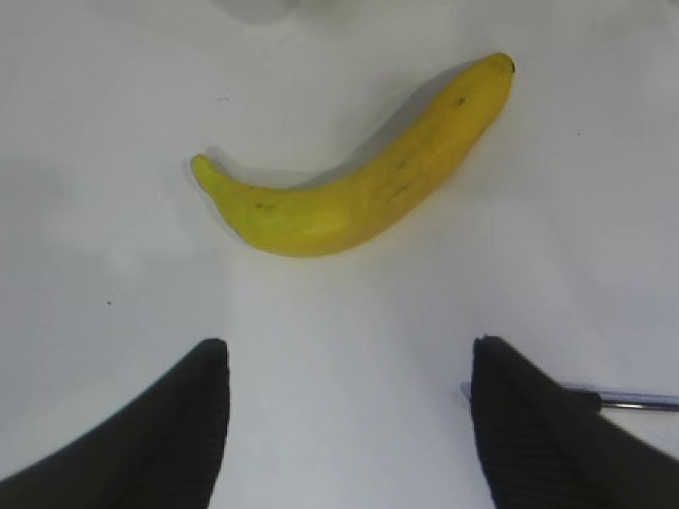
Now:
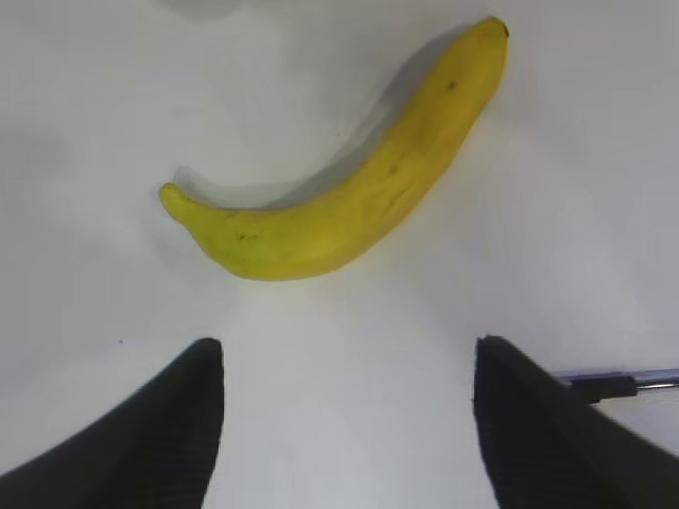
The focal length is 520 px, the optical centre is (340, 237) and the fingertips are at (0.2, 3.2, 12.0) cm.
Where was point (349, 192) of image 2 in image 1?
[360, 179]
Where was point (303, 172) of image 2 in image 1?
[321, 165]
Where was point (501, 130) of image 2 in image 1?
[500, 153]
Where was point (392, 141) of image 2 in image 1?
[403, 141]
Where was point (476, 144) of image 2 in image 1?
[477, 162]
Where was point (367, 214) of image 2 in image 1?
[373, 202]
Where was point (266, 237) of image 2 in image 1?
[282, 207]
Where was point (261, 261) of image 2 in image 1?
[274, 230]
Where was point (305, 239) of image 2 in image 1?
[316, 214]
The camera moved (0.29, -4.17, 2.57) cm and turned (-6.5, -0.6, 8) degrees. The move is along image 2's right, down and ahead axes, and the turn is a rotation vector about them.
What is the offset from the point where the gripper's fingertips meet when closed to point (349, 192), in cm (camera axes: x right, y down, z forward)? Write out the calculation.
Same point in image 1: (360, 179)
Lens distortion: small
With the camera's turn undone = (360, 179) rotated by (6.5, 0.6, -8) degrees = (353, 116)
Parallax in y = 116 - 192 = -76 px
Pixels from centre = 116 - 237 = -121 px
Depth = (focal length * move down - pixels from centre * move ahead) / parallax = (520 * (-4.17) - (-121) * 2.57) / (-76) = (-2168.4 - (-310.97)) / (-76) = -1857.43 / (-76) = 24.4 cm
Right of the camera = (x - centre x) * depth / focal length = (349 - 340) * 24.4 / 520 = 0.4 cm
Down from the camera = (y - centre y) * depth / focal length = (192 - 237) * 24.4 / 520 = -2.1 cm
From the fingertips = (right, down, depth) - fingertips = (0.4, -2.1, 24.4) - (0.2, 3.2, 12.0) = (0.2, -5.3, 12.4) cm
Between the fingers? no
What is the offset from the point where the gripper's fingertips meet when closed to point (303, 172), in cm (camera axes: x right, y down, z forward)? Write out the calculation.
Same point in image 1: (321, 165)
Lens distortion: small
With the camera's turn undone = (321, 165) rotated by (6.5, 0.6, -8) degrees = (312, 107)
Parallax in y = 107 - 172 = -65 px
Pixels from centre = 107 - 237 = -130 px
Depth = (focal length * move down - pixels from centre * move ahead) / parallax = (520 * (-4.17) - (-130) * 2.57) / (-65) = (-2168.4 - (-334.1)) / (-65) = -1834.3 / (-65) = 28.2 cm
Right of the camera = (x - centre x) * depth / focal length = (303 - 340) * 28.2 / 520 = -2.0 cm
Down from the camera = (y - centre y) * depth / focal length = (172 - 237) * 28.2 / 520 = -3.5 cm
From the fingertips = (right, down, depth) - fingertips = (-2.0, -3.5, 28.2) - (0.2, 3.2, 12.0) = (-2.2, -6.7, 16.2) cm
Between the fingers? no
